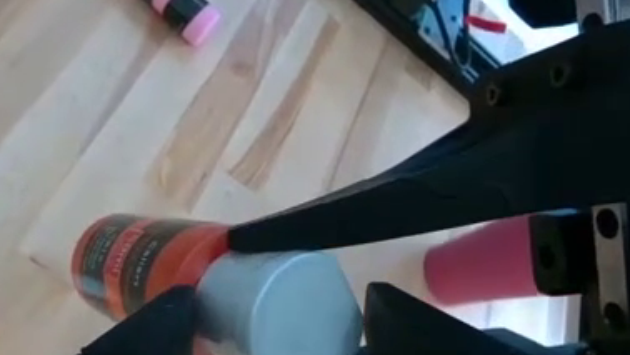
Depth of point 25,52 from the viewer? Round it. 37 centimeters
Depth of point 345,224 from the viewer? Round it. 11 centimeters
Depth of point 380,292 from the viewer? Round it. 11 centimeters
Depth of point 294,240 from the viewer? Round it. 11 centimeters
Depth of point 142,187 from the viewer? Round it. 38 centimeters
Depth of point 317,204 from the viewer? Round it. 11 centimeters
